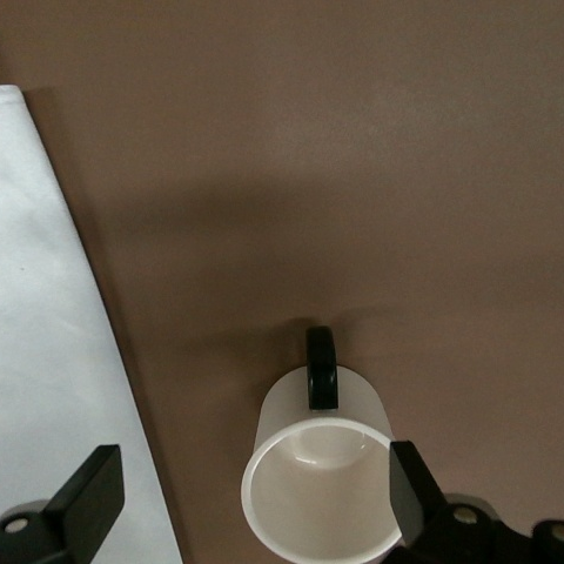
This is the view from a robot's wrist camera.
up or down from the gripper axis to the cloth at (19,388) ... down
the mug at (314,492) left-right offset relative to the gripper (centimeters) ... 3 right
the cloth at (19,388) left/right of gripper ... left
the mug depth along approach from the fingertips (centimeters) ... 14
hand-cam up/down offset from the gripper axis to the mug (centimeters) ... 10 down
